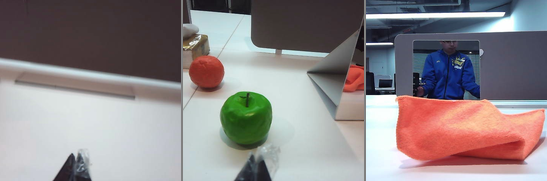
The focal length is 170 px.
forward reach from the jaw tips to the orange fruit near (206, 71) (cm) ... 27.3
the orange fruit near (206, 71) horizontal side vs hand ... left
